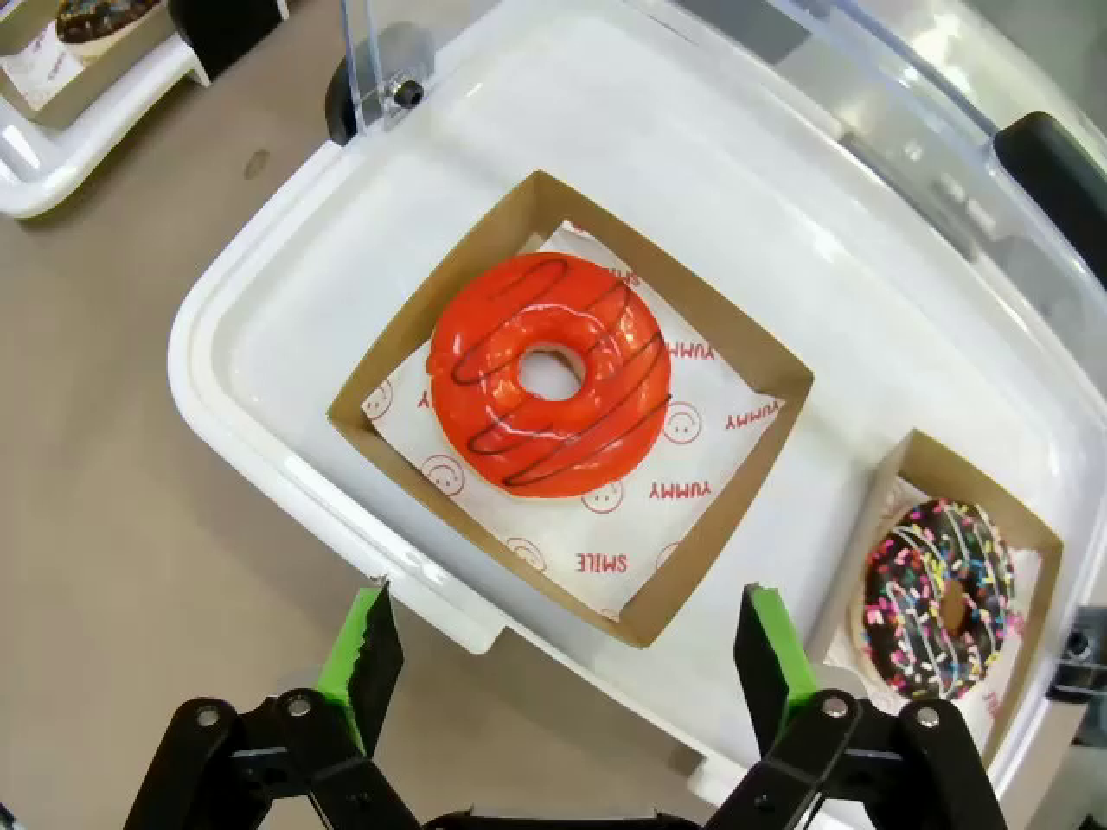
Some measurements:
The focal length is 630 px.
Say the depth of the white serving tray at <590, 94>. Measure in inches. Approx. 10.8 in
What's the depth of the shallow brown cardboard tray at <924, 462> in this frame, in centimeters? Approx. 24.9 cm
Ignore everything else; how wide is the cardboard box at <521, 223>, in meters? Approx. 0.146 m
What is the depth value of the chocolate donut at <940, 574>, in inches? Approx. 8.8 in
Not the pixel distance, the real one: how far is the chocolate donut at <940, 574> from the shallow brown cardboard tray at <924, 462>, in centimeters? Approx. 5.3 cm
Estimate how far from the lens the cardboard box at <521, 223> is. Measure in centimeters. Approx. 24.4 cm
